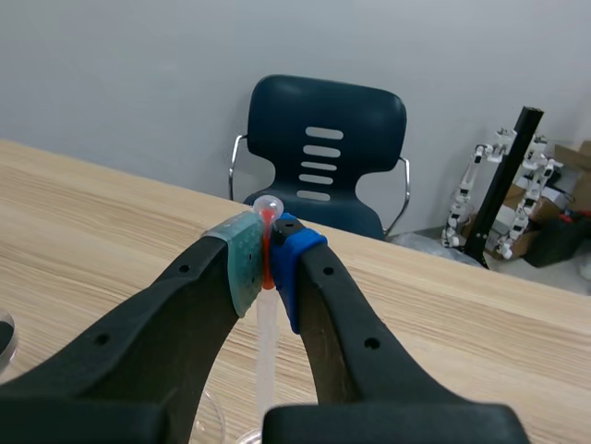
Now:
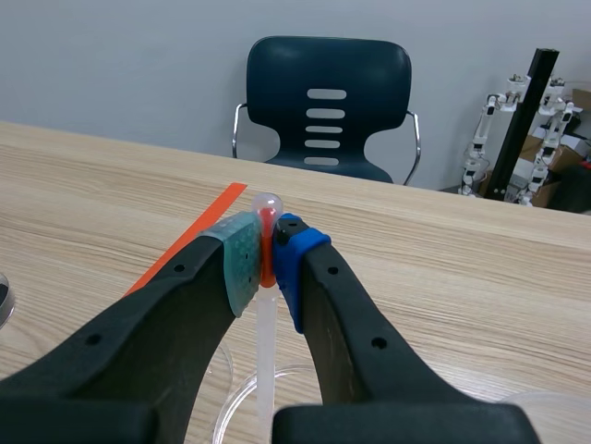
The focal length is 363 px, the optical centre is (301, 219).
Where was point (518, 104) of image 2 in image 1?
[504, 155]
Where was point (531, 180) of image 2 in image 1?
[512, 228]
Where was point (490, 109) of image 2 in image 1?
[478, 158]
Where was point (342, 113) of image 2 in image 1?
[337, 152]
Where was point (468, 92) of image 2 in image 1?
[458, 140]
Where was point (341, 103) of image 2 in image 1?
[337, 142]
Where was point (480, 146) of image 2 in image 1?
[466, 191]
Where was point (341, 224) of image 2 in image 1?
hidden
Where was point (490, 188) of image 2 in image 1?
[473, 232]
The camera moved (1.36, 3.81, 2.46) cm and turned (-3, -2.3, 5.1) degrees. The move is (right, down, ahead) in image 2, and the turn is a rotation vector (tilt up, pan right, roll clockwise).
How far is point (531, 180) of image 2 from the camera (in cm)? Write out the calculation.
In image 1: (512, 228)
Lens distortion: small
Corrected for the turn = (512, 228) rotated by (3, 2.3, -5.1) degrees = (531, 189)
Parallax in y = 189 − 180 = 9 px, too small to triangulate
Estimated depth ≈ 159.1 cm
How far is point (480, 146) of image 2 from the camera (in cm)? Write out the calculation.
In image 1: (466, 191)
Lens distortion: small
Corrected for the turn = (466, 191) rotated by (3, 2.3, -5.1) degrees = (481, 155)
Parallax in y = 155 − 146 = 9 px, too small to triangulate
Estimated depth ≈ 151.3 cm
